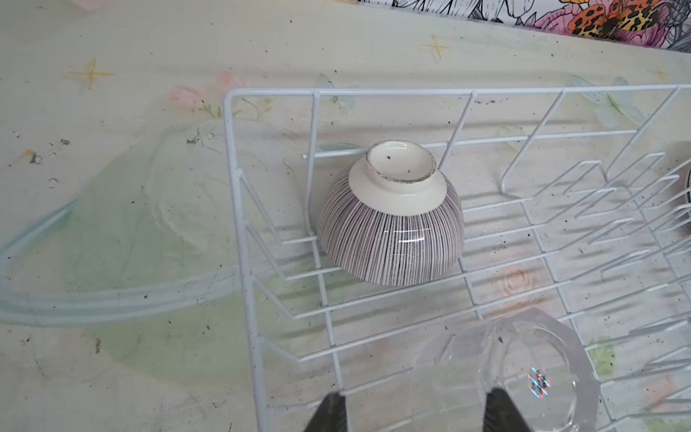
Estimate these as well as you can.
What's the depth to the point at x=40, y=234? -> Maybe 0.298 meters.
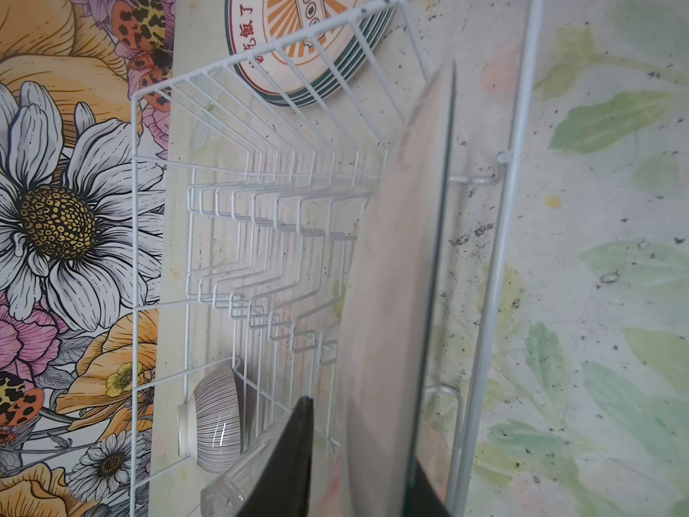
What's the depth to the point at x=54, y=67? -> Maybe 0.366 meters.
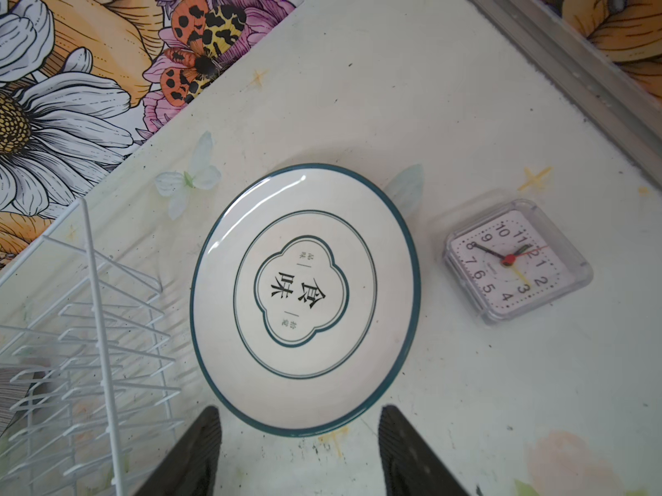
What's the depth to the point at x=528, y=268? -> Maybe 0.183 meters.
